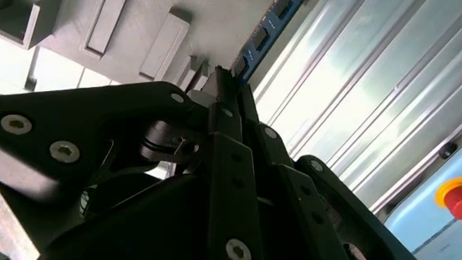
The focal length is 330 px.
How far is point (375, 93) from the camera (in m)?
0.279
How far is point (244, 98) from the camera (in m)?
0.150
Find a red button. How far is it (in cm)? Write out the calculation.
Pixel: (459, 199)
Opposite edges: (458, 187), (458, 219)
Size in pixels = 219 - 187 = 32 px
Physical size ≈ 2.7 cm
Depth = focal length × physical size / size in pixels = 330 × 2.7 / 32 = 27.8 cm
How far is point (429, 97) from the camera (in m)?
0.280
